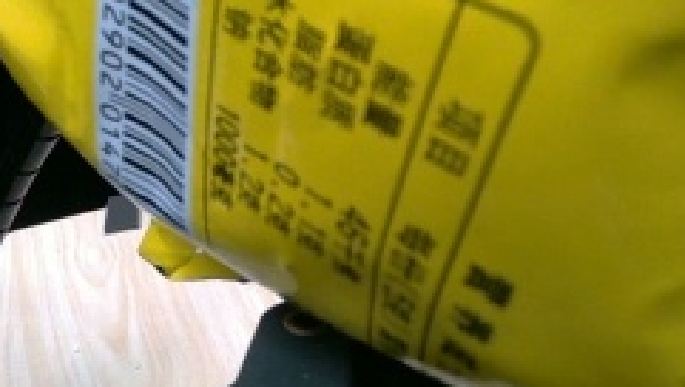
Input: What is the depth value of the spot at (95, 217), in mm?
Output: 396
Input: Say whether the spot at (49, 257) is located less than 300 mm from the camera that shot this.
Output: No.
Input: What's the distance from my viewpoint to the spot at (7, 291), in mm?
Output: 332
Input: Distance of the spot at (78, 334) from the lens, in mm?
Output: 298
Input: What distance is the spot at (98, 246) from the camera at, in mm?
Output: 367
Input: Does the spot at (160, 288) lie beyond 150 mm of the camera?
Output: Yes.
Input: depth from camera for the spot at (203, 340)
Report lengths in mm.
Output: 291
